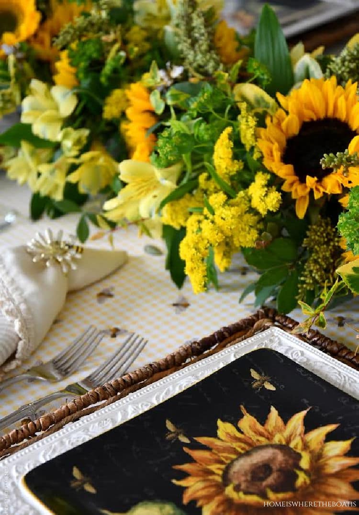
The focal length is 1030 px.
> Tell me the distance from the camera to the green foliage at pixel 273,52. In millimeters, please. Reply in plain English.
From the lens, the green foliage at pixel 273,52 is about 977mm away.
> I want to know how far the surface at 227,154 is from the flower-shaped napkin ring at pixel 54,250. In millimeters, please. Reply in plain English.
The real-world distance between the surface at 227,154 and the flower-shaped napkin ring at pixel 54,250 is approximately 197mm.
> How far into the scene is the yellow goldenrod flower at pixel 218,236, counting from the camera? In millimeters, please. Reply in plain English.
The yellow goldenrod flower at pixel 218,236 is at a depth of 889mm.
